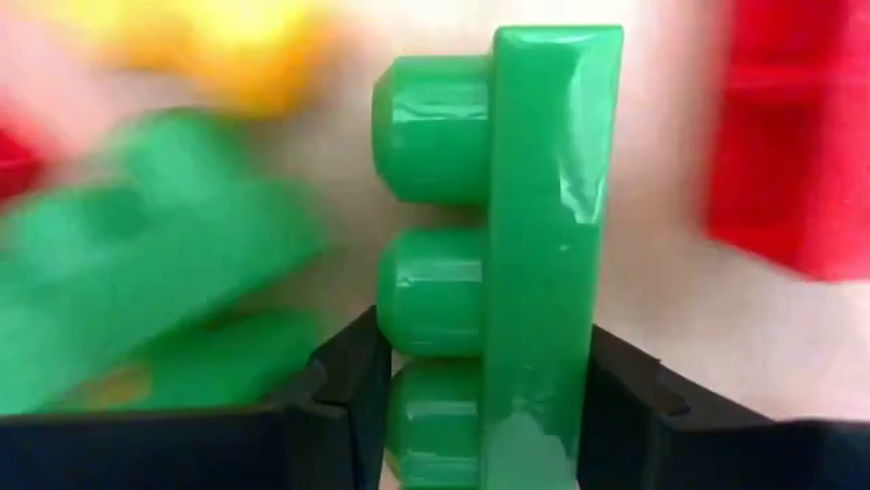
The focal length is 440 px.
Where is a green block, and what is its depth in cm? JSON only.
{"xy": [499, 116], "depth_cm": 6.4}
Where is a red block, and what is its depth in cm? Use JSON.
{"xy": [790, 185], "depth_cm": 7.7}
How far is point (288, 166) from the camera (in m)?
0.108
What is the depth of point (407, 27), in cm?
9.5
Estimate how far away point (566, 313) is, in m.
0.070
